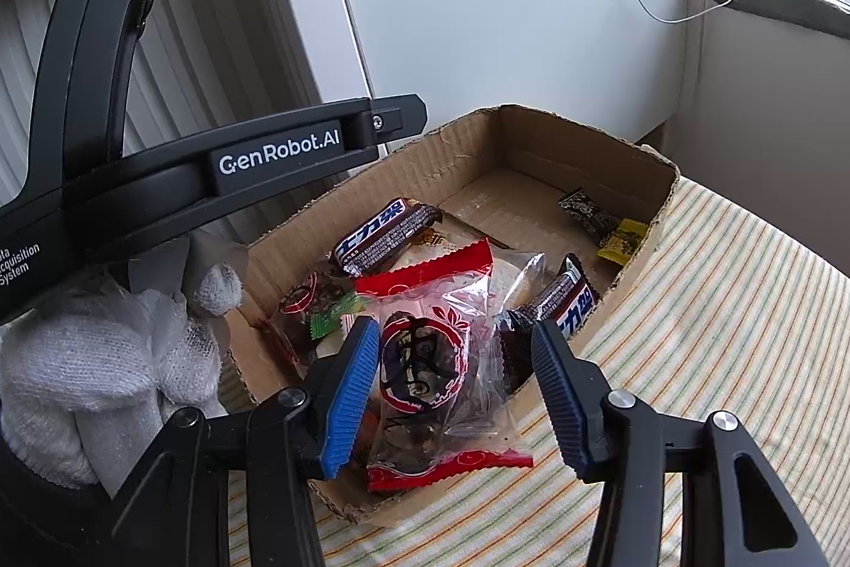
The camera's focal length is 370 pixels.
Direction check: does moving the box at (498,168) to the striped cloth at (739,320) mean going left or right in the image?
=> right
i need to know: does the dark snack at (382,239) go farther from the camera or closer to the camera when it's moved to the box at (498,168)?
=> farther
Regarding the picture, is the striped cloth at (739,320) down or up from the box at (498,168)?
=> down
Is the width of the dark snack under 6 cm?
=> yes
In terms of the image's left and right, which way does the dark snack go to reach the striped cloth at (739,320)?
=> right
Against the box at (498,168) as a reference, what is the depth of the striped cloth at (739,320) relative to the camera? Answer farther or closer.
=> closer
